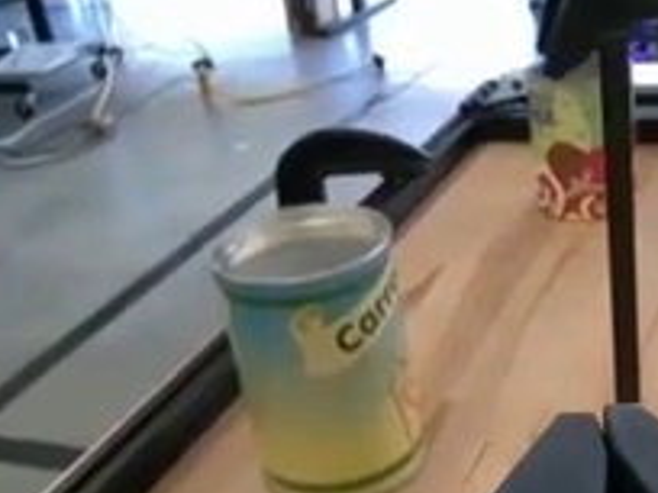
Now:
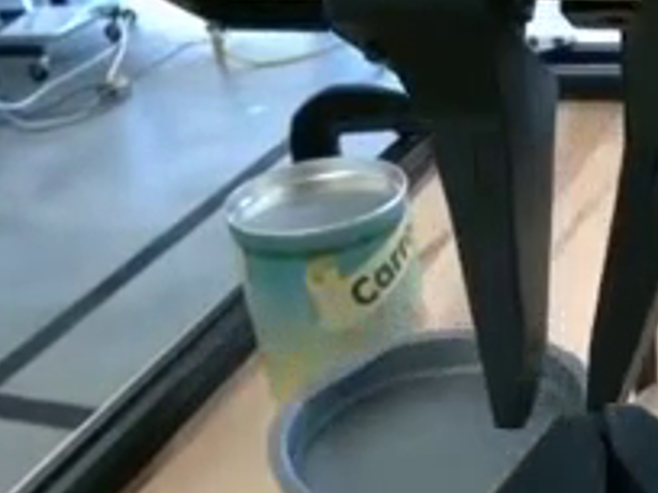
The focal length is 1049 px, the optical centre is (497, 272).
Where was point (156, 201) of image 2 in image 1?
[142, 239]
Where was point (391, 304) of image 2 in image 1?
[376, 351]
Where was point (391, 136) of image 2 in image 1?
[376, 180]
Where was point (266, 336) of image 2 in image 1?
[250, 383]
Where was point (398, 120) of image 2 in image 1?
[383, 163]
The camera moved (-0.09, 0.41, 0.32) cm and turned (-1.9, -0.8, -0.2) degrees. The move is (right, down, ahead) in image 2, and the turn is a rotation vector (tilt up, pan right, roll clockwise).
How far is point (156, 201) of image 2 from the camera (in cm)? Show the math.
In image 1: (142, 239)
Lens distortion: small
Corrected for the turn = (142, 239) rotated by (1.9, 0.8, 0.2) degrees = (158, 203)
Shift in x = 158 − 156 = 2 px, too small to triangulate
Depth ≈ 286.0 cm
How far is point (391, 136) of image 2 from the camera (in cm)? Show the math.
In image 1: (376, 180)
Lens distortion: small
Corrected for the turn = (376, 180) rotated by (1.9, 0.8, 0.2) degrees = (391, 145)
Shift in y = 145 − 136 = 9 px, too small to triangulate
Depth ≈ 66.8 cm
